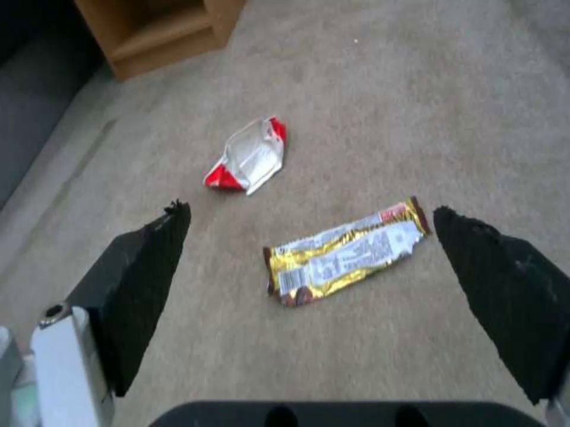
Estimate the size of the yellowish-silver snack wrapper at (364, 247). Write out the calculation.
Physical span ≈ 20.1 cm
Opposite edges: (269, 281), (428, 226)
Apparent span = √((428 − 269)² + (281 − 226)²) = 168 px
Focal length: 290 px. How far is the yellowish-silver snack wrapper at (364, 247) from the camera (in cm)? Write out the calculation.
Depth = focal length × physical span / apparent span = 290 × 20.1 / 168 = 34.7 cm
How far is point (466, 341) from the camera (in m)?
0.274
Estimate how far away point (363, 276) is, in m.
0.333
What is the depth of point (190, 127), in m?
0.657
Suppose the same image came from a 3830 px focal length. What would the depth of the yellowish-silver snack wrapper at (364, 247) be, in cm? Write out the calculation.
Depth = focal length × physical span / apparent span = 3830 × 20.1 / 168 = 458.2 cm
